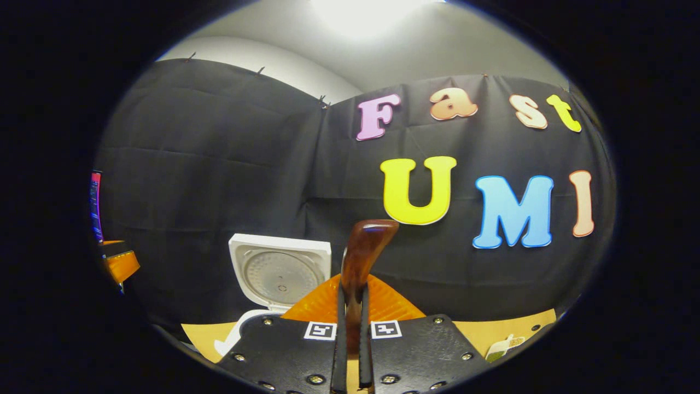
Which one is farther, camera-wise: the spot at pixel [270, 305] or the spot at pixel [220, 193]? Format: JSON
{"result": "spot at pixel [220, 193]"}

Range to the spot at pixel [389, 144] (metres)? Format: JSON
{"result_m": 0.772}

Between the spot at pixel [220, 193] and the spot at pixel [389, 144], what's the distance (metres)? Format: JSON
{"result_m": 0.925}

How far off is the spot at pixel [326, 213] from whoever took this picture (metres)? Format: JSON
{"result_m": 0.871}

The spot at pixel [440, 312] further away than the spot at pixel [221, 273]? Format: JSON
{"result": false}

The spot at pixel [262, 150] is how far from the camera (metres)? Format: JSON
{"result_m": 0.924}

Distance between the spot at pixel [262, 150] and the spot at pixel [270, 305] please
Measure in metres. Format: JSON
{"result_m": 0.933}

